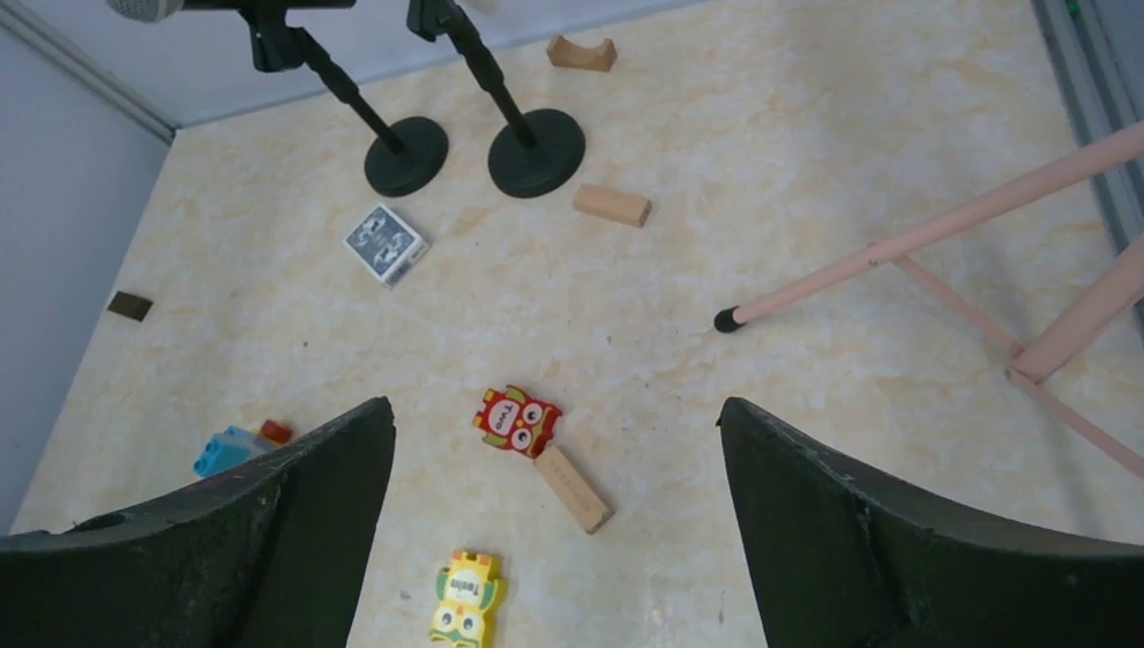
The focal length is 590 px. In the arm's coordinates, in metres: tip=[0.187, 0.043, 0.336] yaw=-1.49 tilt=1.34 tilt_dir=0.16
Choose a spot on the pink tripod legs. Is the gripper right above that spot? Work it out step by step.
Pink tripod legs: pixel (931, 230)
Going straight down, the gripper lands at: (712, 544)
Gap right in the picture ≈ 0.148 m
Gap up in the picture ≈ 0.134 m
Picture right, in the arm's axes = (cos(yaw), sin(yaw)) = (cos(-1.49), sin(-1.49)) = (0.081, -0.997)
Picture up, in the arm's axes = (-sin(yaw), cos(yaw)) = (0.997, 0.081)
Move = gap right × picture right + gap up × picture up = 0.148 × (0.081, -0.997) + 0.134 × (0.997, 0.081) = (0.146, -0.137) m
Goal = tip + move = (0.187, 0.043) + (0.146, -0.137) = (0.333, -0.094) m
Length of the move = √(0.146² + (-0.137)²) = 0.200 m
Lined up (within 0.02 m)? 0.200 ≥ 0.02, so no
